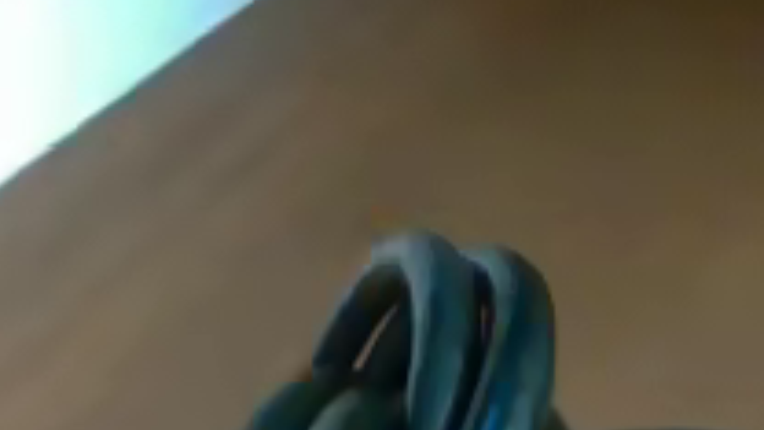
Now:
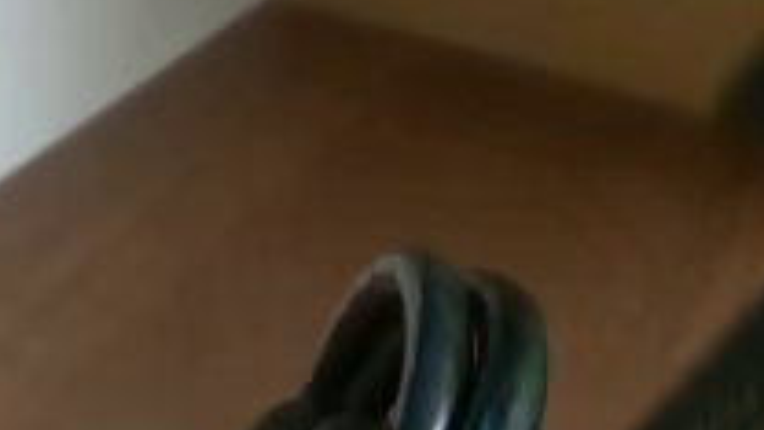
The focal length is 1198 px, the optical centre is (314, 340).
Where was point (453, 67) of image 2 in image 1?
out of view
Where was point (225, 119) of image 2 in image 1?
out of view
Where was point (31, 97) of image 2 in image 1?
out of view
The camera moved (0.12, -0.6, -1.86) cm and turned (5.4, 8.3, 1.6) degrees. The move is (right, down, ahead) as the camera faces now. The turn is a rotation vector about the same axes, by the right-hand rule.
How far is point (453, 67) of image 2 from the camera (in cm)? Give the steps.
Match in image 1: out of view, so can't triangulate
Estimated depth ≈ 91.7 cm
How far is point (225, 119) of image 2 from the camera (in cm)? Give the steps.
Match in image 1: out of view, so can't triangulate
Estimated depth ≈ 84.0 cm
